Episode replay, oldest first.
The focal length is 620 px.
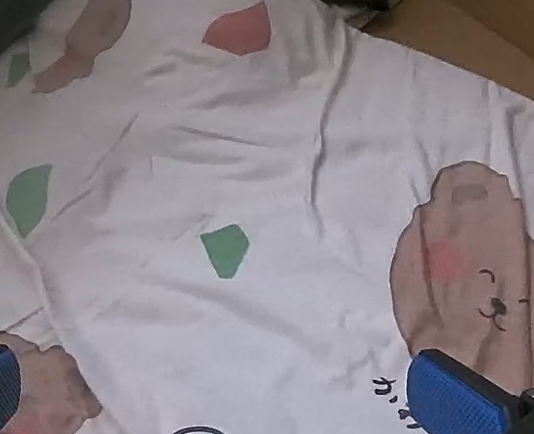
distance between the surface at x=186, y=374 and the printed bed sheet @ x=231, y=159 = 20.3 centimeters
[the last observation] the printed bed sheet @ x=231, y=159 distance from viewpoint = 56.5 centimeters
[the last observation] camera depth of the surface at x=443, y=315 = 45.7 centimeters
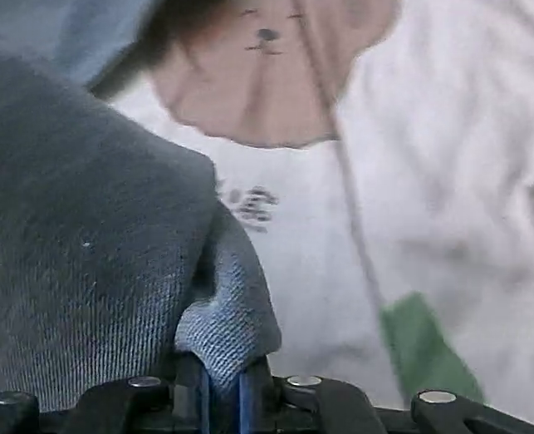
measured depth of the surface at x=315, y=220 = 32.8 centimeters
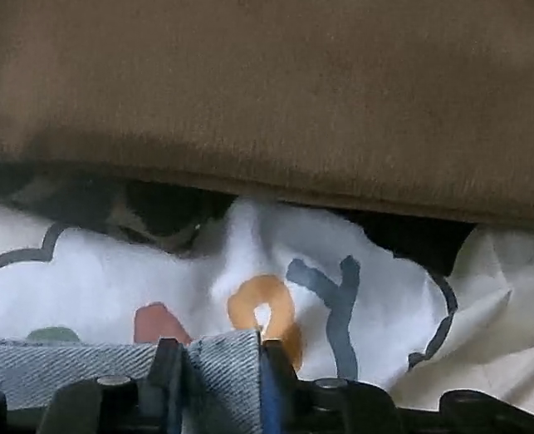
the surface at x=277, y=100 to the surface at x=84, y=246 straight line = 7.6 centimeters
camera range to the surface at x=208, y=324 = 19.0 centimeters
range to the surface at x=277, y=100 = 17.8 centimeters
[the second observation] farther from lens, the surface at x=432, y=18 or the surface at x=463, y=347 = the surface at x=432, y=18
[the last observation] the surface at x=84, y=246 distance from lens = 19.0 centimeters
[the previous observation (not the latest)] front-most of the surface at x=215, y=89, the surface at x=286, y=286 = the surface at x=286, y=286
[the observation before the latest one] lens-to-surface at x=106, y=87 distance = 43.3 centimeters
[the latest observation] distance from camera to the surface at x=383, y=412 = 8.8 centimeters
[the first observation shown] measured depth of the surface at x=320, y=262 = 49.9 centimeters
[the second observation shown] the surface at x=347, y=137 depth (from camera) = 34.5 centimeters
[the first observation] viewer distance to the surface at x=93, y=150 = 59.3 centimeters
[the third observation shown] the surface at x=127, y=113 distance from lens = 17.2 centimeters
